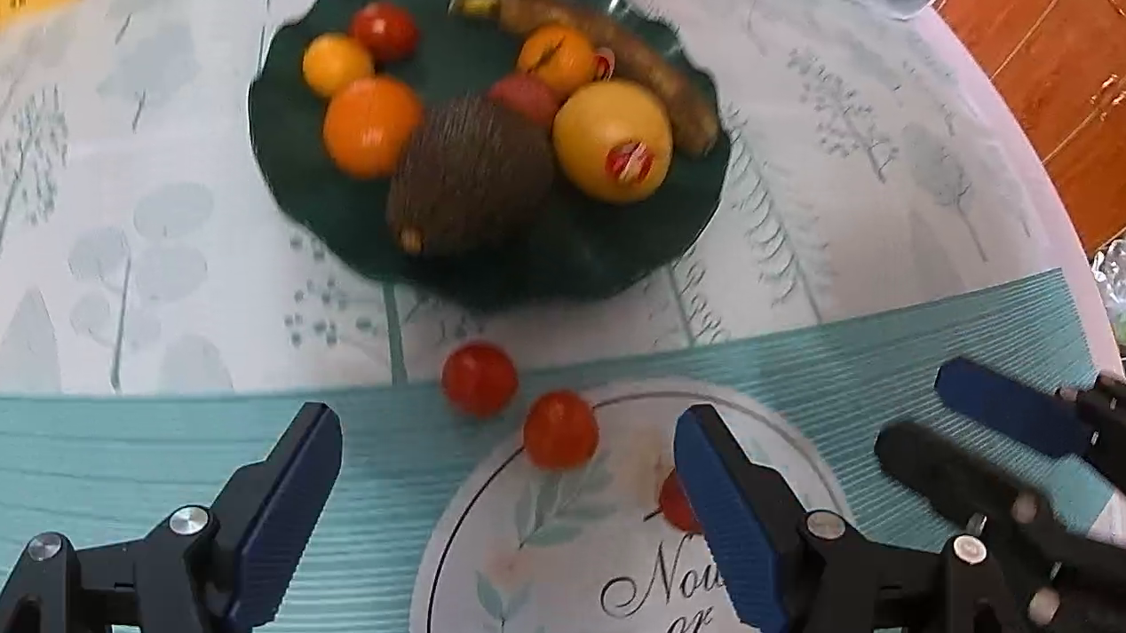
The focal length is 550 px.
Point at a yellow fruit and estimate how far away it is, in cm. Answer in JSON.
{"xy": [610, 132], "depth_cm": 22.1}
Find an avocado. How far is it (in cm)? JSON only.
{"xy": [471, 177], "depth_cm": 19.1}
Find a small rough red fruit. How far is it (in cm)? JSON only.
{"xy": [477, 376], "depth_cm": 19.3}
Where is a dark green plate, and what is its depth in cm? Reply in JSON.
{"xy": [585, 249], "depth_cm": 24.0}
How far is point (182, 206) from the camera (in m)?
0.23
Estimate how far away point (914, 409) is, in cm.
23.3
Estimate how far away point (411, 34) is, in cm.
27.1
